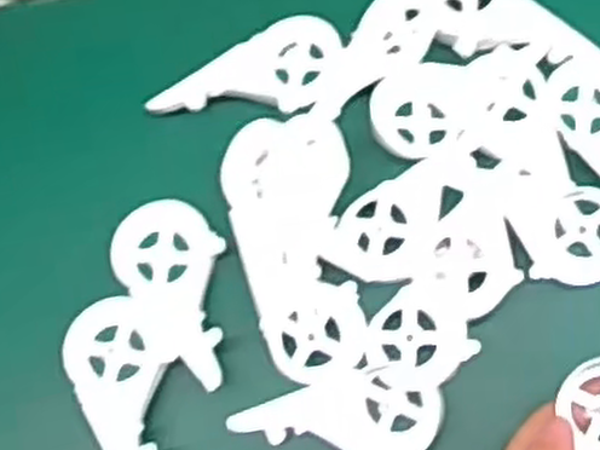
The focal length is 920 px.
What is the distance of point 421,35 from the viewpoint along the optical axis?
1.497 feet

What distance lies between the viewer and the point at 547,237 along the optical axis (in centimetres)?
42.4

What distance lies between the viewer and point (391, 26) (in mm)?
467

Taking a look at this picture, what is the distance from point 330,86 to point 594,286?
6.45 inches

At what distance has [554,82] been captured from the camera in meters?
0.452

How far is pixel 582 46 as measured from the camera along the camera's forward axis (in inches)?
17.61

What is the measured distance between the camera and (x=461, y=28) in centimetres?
46.0

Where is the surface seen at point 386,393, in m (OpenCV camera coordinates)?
(0.039, 0.076, 0.413)

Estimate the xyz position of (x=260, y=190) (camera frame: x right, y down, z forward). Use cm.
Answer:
(-1.8, -1.6, 45.4)

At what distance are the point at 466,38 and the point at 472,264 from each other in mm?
119

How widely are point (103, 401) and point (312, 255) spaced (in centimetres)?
11.5

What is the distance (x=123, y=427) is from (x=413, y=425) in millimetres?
128

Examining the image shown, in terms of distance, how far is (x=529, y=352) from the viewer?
41.5 centimetres

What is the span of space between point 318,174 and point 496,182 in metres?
0.085

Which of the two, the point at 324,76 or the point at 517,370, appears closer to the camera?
the point at 517,370

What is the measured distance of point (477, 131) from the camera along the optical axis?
1.459 feet

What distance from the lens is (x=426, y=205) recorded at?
436mm

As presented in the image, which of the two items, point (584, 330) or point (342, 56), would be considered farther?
point (342, 56)

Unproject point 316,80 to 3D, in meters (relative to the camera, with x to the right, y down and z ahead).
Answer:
(0.009, -0.073, 0.472)

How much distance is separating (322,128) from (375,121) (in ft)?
0.097

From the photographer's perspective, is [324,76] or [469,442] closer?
[469,442]
